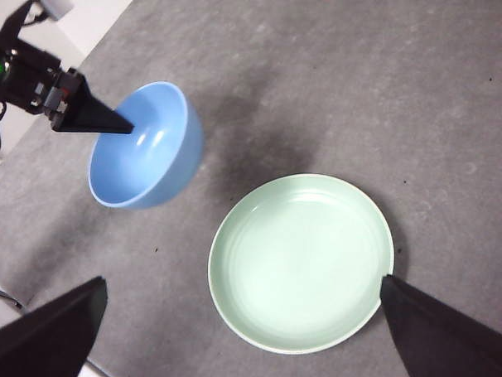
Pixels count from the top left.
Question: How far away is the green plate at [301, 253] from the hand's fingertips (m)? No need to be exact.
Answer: 0.30m

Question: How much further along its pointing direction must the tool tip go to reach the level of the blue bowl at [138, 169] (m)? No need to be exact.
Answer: 0.32m

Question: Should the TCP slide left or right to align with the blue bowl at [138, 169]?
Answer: left

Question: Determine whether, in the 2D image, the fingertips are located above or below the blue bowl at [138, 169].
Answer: below

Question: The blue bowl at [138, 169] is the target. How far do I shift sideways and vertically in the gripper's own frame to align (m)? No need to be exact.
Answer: left by 0.12m and down by 0.06m

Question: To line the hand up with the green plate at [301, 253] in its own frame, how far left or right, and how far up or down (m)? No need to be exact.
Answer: right by 0.06m and down by 0.14m

